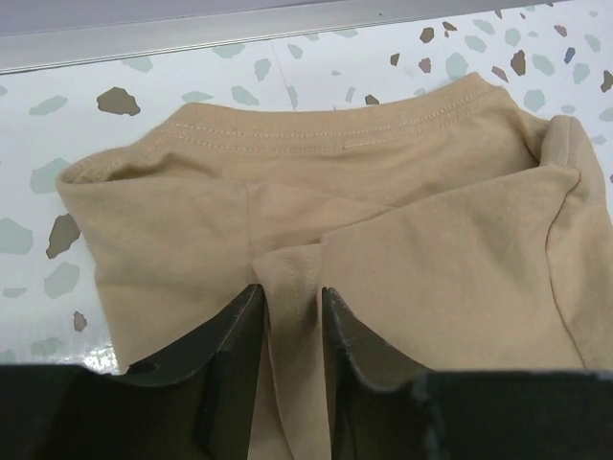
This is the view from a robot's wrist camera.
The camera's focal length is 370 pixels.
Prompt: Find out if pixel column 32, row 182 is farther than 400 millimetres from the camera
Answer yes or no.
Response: No.

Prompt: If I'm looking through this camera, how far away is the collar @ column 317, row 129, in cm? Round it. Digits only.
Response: 20

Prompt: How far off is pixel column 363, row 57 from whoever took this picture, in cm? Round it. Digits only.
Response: 22

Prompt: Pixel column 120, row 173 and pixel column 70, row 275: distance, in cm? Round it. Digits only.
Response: 5

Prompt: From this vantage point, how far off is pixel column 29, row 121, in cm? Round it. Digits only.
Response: 17

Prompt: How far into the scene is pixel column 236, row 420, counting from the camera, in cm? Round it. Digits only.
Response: 9

